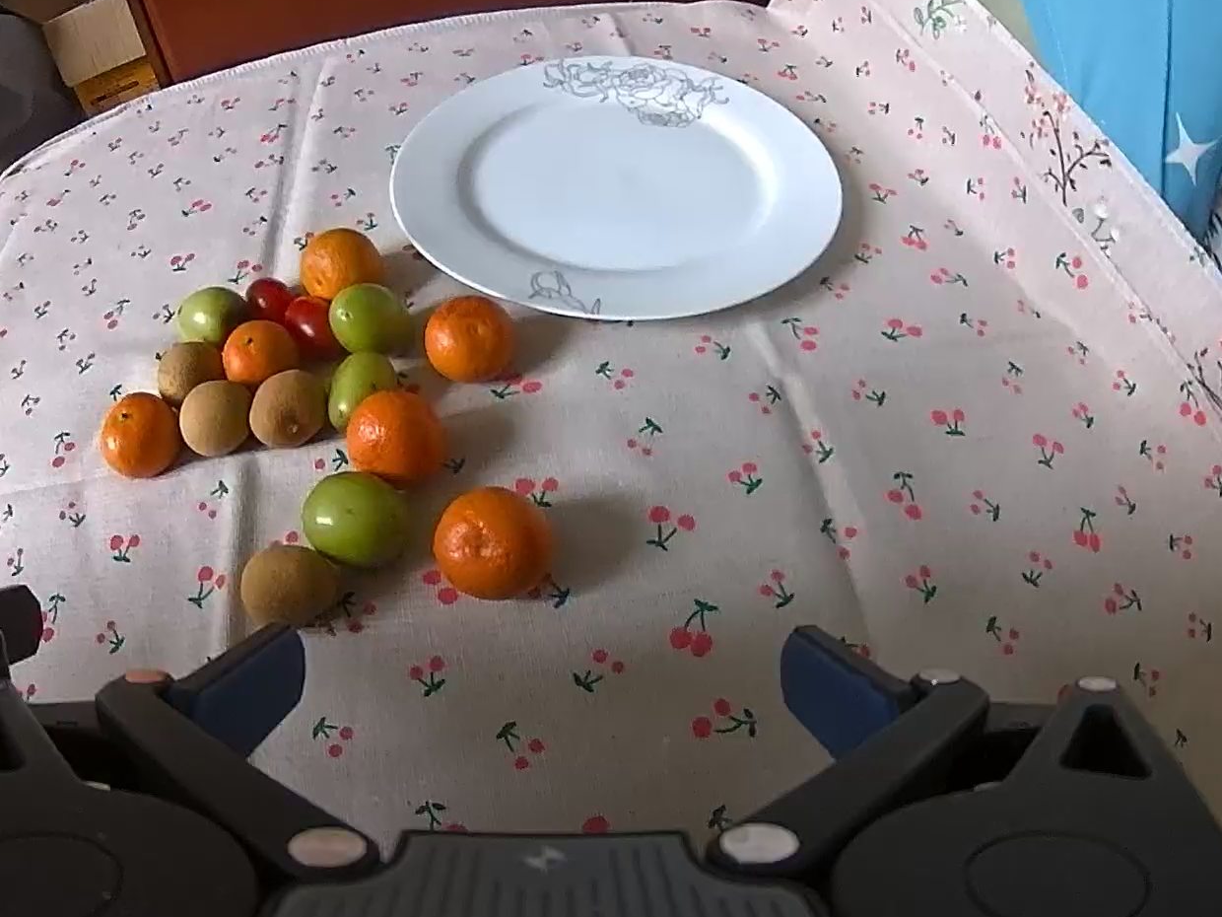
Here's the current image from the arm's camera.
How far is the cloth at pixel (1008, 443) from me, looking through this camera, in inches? Measured from the camera, the cloth at pixel (1008, 443) is 9.2 inches away.
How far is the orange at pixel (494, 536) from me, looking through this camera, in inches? Measured from the camera, the orange at pixel (494, 536) is 7.9 inches away.
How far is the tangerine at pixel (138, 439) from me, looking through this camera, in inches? Measured from the camera, the tangerine at pixel (138, 439) is 9.5 inches away.
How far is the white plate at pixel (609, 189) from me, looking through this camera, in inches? Measured from the camera, the white plate at pixel (609, 189) is 12.6 inches away.
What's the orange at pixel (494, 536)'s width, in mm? The real-world width of the orange at pixel (494, 536) is close to 34 millimeters.
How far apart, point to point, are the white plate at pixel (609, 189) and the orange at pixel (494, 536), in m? The segment joining the white plate at pixel (609, 189) and the orange at pixel (494, 536) has a length of 0.192 meters.
